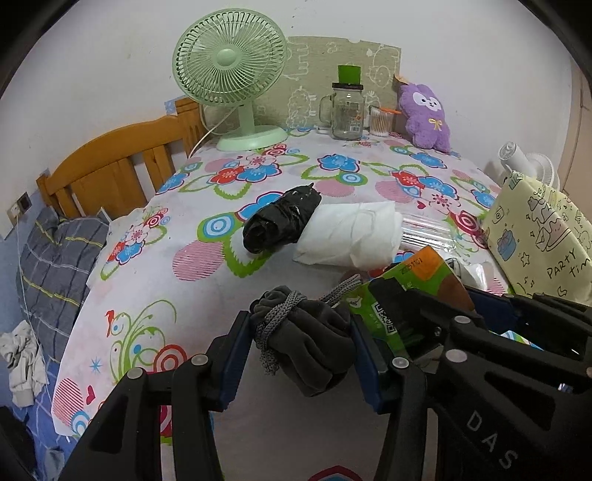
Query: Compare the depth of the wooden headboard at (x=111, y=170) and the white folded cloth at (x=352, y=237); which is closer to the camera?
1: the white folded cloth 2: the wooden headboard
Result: 1
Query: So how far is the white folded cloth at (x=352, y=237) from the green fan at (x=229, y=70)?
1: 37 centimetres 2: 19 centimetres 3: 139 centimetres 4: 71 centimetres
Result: 1
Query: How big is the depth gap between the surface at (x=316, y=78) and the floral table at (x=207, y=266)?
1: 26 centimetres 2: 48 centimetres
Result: 1
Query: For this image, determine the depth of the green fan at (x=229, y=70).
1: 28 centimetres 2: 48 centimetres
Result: 1
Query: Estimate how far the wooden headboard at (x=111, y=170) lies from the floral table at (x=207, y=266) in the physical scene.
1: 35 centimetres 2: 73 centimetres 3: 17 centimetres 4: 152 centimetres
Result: 2
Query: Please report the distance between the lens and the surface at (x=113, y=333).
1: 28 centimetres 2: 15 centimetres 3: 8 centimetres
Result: 2
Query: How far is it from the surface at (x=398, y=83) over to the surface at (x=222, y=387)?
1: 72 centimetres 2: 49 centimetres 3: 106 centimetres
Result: 1
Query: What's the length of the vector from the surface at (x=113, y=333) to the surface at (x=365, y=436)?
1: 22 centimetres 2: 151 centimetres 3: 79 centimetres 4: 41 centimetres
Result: 1
